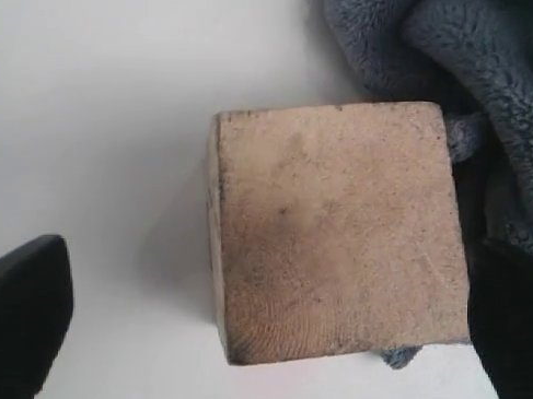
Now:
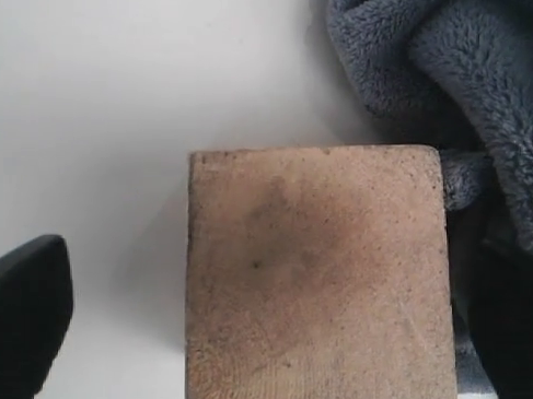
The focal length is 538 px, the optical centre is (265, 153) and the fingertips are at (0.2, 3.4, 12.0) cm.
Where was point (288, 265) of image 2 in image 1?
[312, 210]
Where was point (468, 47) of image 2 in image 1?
[457, 21]
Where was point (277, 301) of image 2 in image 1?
[304, 243]
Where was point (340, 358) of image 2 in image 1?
[366, 292]
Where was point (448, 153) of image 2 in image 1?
[446, 117]
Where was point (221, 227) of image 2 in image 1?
[249, 178]
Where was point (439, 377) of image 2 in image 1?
[457, 308]
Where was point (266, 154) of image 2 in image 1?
[285, 112]
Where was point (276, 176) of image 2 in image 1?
[296, 132]
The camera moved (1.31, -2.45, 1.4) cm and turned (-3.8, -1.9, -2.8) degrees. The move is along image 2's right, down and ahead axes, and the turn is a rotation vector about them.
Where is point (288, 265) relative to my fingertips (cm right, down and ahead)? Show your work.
Match in image 1: (312, 210)
Lens distortion: small
Corrected for the turn = (312, 210) rotated by (3.8, 1.9, 2.8) degrees = (328, 177)
Parallax in y = 177 - 265 = -88 px
Pixels from centre = 177 - 153 = 24 px
Depth = (focal length × move down - pixels from centre × move ahead) / parallax = (538 × (-2.45) - 24 × 1.4) / (-88) = (-1318.1 - 33.6) / (-88) = -1351.7 / (-88) = 15.4 cm
Right of the camera = (x - centre x) × depth / focal length = (288 - 265) × 15.4 / 538 = 0.7 cm
Down from the camera = (y - centre y) × depth / focal length = (265 - 153) × 15.4 / 538 = 3.2 cm
Offset = (right, down, depth) - fingertips = (0.7, 3.2, 15.4) - (0.2, 3.4, 12.0) = (0.5, -0.2, 3.4) cm
If I closed now, would that point be between the fingertips? no
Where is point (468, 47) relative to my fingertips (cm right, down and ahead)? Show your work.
Match in image 1: (457, 21)
Lens distortion: small
Corrected for the turn = (457, 21) rotated by (3.8, 1.9, 2.8) degrees = (488, -9)
Parallax in y = -9 - 47 = -56 px
Pixels from centre = -9 - 153 = -162 px
Depth = (focal length × move down - pixels from centre × move ahead) / parallax = (538 × (-2.45) - (-162) × 1.4) / (-56) = (-1318.1 - (-226.8)) / (-56) = -1091.3 / (-56) = 19.5 cm
Right of the camera = (x - centre x) × depth / focal length = (468 - 265) × 19.5 / 538 = 7.4 cm
Down from the camera = (y - centre y) × depth / focal length = (47 - 153) × 19.5 / 538 = -3.8 cm
Offset = (right, down, depth) - fingertips = (7.4, -3.8, 19.5) - (0.2, 3.4, 12.0) = (7.2, -7.2, 7.5) cm
If I closed now, would that point be between the fingertips? no
